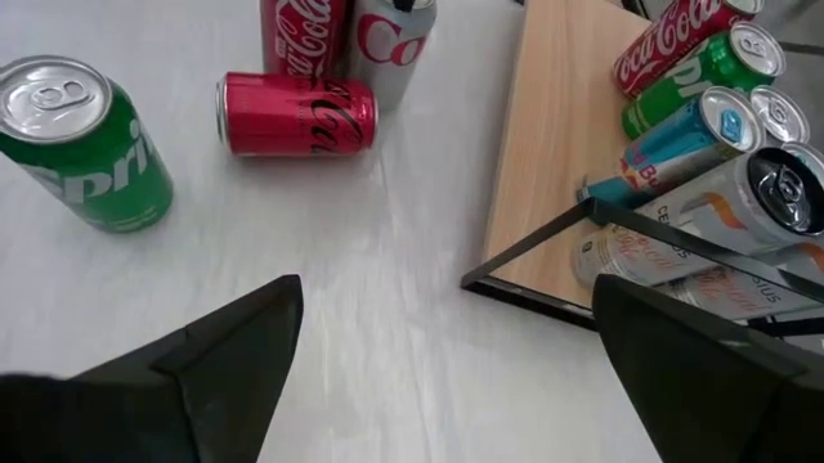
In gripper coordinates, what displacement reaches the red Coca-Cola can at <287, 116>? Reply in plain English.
The fingertips will meet the red Coca-Cola can at <287, 116> after a gripper-frame move of 10.4 centimeters left, 2.6 centimeters up and 23.5 centimeters forward.

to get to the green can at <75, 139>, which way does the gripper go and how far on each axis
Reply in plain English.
The move is 18.0 centimeters left, 2.6 centimeters up and 11.8 centimeters forward.

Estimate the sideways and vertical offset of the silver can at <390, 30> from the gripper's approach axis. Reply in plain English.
The alignment correction needed for the silver can at <390, 30> in the gripper frame is 2.5 centimeters left and 8.8 centimeters up.

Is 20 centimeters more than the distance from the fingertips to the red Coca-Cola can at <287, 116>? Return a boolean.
False

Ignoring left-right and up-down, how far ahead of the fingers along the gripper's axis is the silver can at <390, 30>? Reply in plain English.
Around 25.7 centimeters forward.

